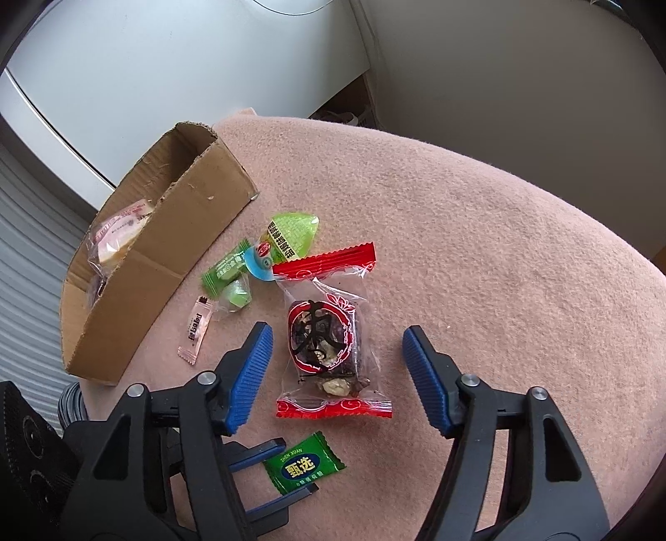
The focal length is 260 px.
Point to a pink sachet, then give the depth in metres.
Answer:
(196, 331), 0.158 metres

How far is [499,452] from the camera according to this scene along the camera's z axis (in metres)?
0.08

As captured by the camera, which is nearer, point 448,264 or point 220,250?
point 448,264

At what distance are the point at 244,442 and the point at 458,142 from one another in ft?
2.39

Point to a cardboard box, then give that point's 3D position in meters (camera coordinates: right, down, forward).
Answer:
[187,225], at (-0.109, -0.028, 0.167)

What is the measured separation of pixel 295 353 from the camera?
0.11 meters

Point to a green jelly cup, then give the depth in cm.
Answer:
(291, 237), 15.0 cm

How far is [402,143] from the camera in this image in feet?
0.59

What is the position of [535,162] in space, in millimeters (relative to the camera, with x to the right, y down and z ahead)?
(476, -240, 435)

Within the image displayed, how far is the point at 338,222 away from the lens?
16.6cm

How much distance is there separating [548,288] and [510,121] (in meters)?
0.52

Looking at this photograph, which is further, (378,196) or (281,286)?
(378,196)

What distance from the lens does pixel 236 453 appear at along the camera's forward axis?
9.7cm

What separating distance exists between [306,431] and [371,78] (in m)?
0.75

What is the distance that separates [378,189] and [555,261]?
0.408 feet

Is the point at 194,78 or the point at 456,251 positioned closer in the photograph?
the point at 456,251

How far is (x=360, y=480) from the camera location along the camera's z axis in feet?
0.31

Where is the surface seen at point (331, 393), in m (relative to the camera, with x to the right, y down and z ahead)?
(-0.001, 0.059, 0.105)

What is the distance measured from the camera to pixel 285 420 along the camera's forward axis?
120mm

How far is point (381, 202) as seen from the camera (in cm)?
16.2
